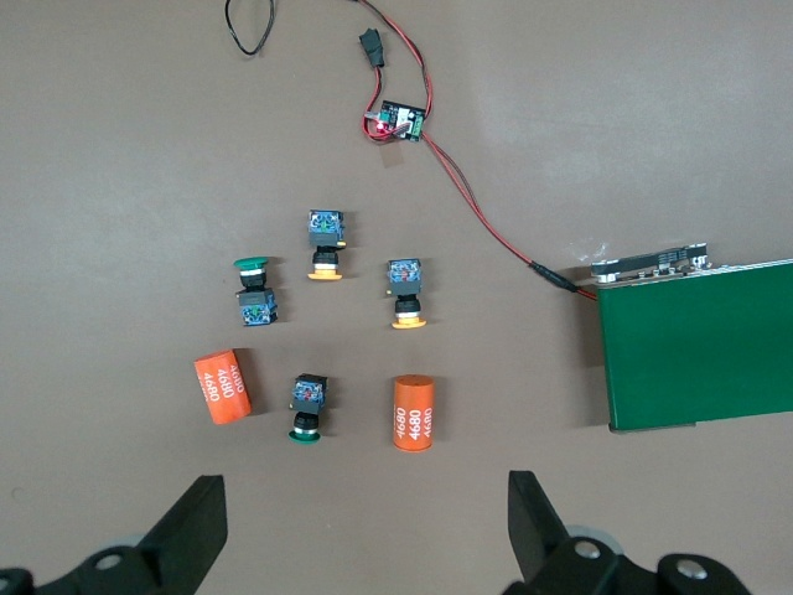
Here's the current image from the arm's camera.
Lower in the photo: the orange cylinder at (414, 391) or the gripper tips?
the gripper tips
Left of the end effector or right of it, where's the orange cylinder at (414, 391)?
right
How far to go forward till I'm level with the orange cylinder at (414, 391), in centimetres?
36.8 cm
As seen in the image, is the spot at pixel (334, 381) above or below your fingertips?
above
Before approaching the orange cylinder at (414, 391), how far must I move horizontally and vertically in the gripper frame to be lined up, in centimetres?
right by 2.5 cm and down by 6.8 cm
